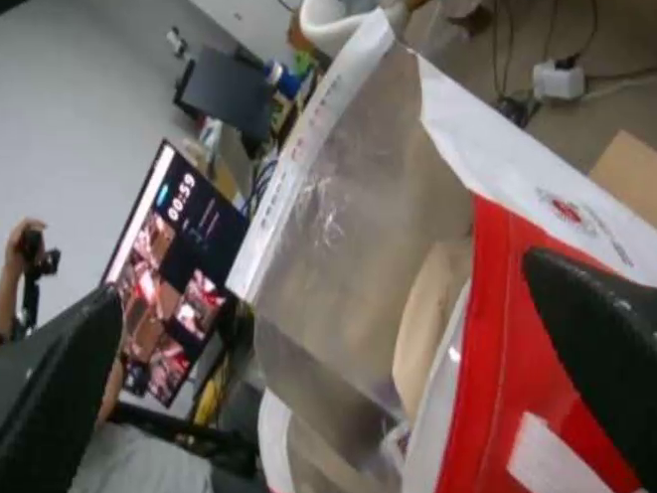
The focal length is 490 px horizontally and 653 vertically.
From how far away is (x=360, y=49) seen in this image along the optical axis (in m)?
0.45

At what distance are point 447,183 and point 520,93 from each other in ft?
5.58

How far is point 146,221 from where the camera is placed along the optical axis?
1358 millimetres

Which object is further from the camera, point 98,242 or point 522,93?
point 98,242

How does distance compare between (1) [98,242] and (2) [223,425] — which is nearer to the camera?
(2) [223,425]

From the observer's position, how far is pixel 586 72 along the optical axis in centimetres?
178.5

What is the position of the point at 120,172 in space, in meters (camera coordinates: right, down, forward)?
(-1.957, -0.520, 4.346)

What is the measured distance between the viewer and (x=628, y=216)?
0.41m

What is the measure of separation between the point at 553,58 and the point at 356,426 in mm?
1798

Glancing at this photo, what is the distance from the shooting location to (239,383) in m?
1.48

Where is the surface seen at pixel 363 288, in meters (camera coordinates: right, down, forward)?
(0.039, 0.037, 0.562)

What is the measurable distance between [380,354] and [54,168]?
407.1 cm

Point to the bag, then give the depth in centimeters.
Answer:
(518, 392), 25.3 centimeters

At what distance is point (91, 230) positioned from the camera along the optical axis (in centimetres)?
373.5

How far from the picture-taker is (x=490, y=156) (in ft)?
1.18

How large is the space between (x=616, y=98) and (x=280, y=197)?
59.99 inches

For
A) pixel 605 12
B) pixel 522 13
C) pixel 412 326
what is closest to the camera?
pixel 412 326

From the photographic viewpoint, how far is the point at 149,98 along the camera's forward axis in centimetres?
527.7
